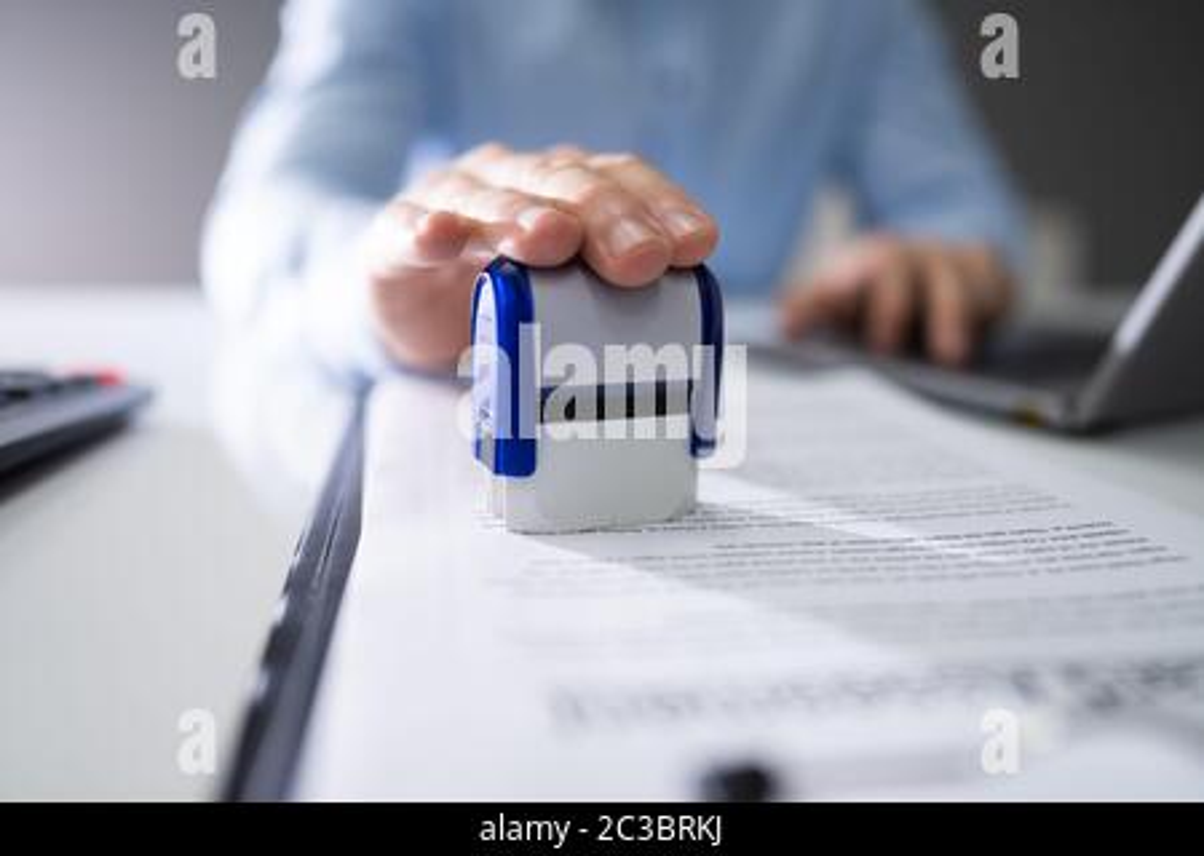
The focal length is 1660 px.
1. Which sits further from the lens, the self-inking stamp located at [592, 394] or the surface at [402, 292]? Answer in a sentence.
Of the surface at [402, 292] and the self-inking stamp located at [592, 394], the camera is farther from the surface at [402, 292].
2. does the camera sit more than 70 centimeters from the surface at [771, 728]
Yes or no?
No
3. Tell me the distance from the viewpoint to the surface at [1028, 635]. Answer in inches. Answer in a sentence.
In camera coordinates, the surface at [1028, 635] has a depth of 15.9 inches.
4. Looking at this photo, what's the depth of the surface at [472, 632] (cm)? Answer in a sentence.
Along the camera's viewing axis, the surface at [472, 632] is 40.0 centimeters out.
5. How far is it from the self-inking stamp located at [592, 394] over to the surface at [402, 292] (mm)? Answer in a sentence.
The vector from the self-inking stamp located at [592, 394] to the surface at [402, 292] has a length of 153 millimeters.
